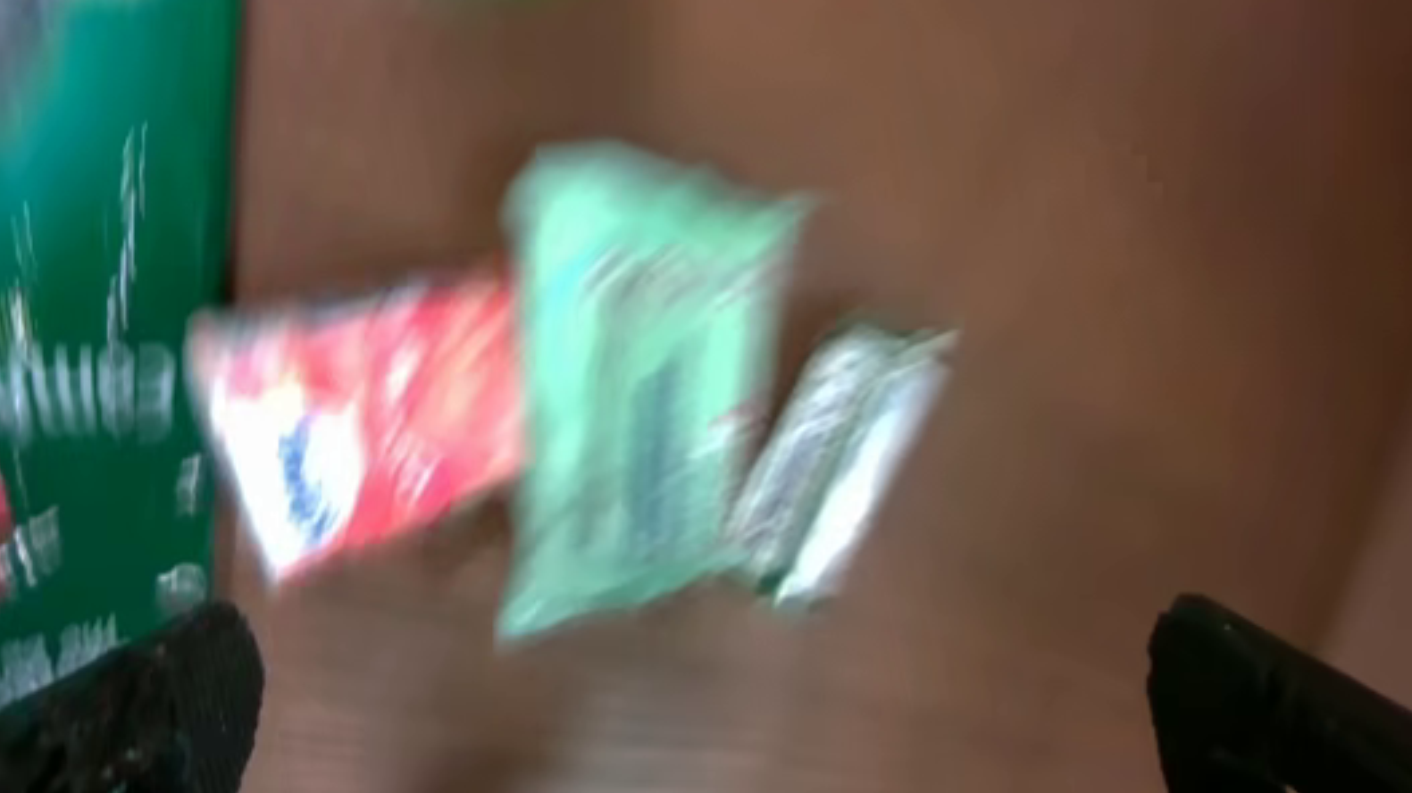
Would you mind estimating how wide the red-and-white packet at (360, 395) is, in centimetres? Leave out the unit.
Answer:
6.8
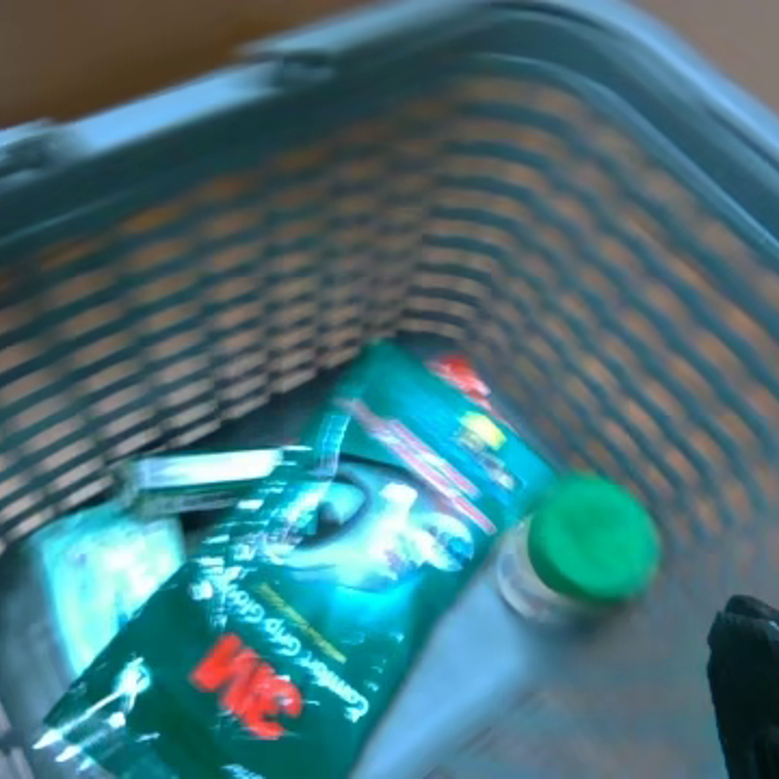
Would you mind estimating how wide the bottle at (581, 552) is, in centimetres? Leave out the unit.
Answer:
6.5
